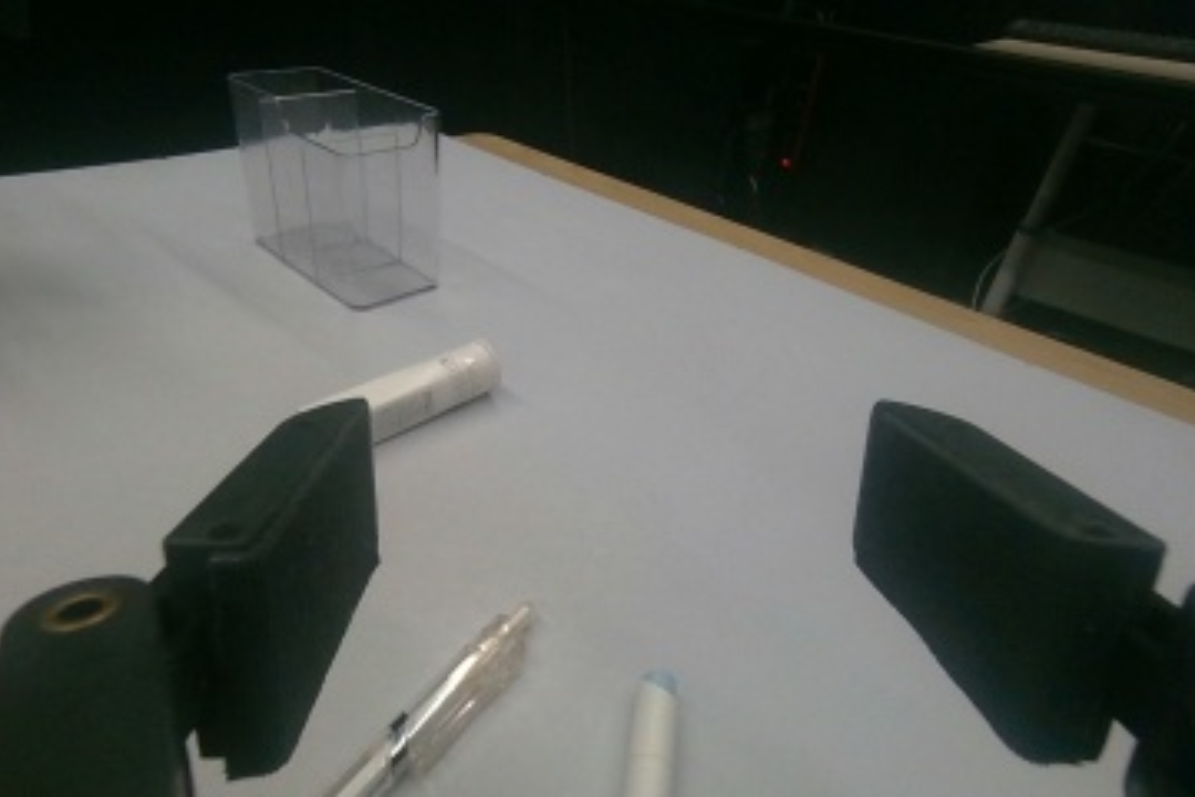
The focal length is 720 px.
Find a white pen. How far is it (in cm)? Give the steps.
Pixel: (433, 386)
Opposite edges: (398, 373), (417, 423)
Apparent size = sqrt((417 - 398)^2 + (423 - 373)^2) = 53 px
Actual size ≈ 2.3 cm
Depth = focal length * actual size / apparent size = 720 * 2.3 / 53 = 31.2 cm
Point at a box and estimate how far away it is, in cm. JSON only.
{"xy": [340, 141], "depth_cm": 38.0}
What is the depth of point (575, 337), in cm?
39.7
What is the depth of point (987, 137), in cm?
153.6
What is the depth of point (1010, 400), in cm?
37.7
